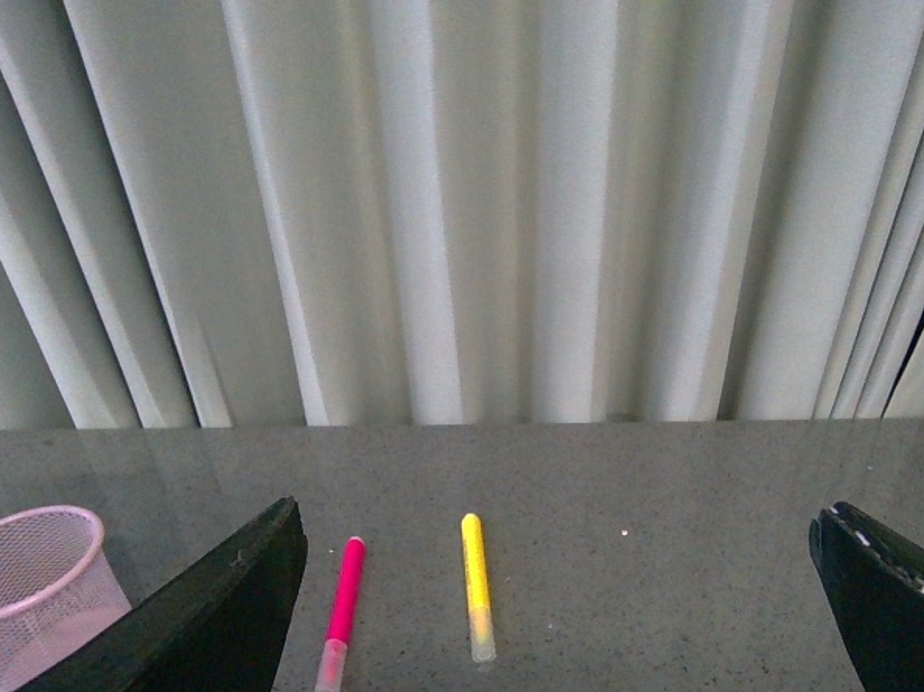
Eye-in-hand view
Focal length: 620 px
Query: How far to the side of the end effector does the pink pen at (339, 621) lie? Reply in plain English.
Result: The side-to-side move that centers the gripper on the pink pen at (339, 621) is 0.118 m left.
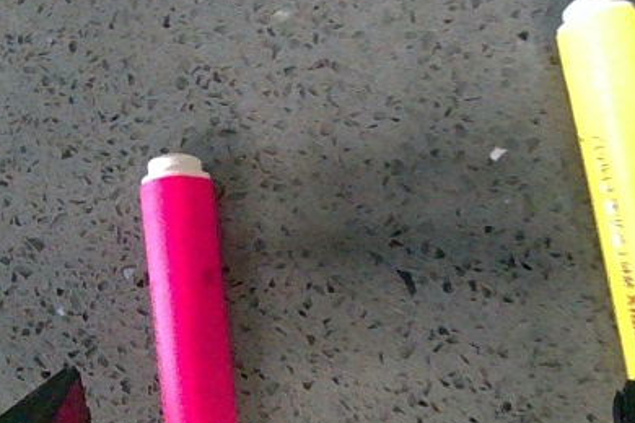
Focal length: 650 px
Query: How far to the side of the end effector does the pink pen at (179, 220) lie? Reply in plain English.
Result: The side-to-side move that centers the gripper on the pink pen at (179, 220) is 0.030 m left.
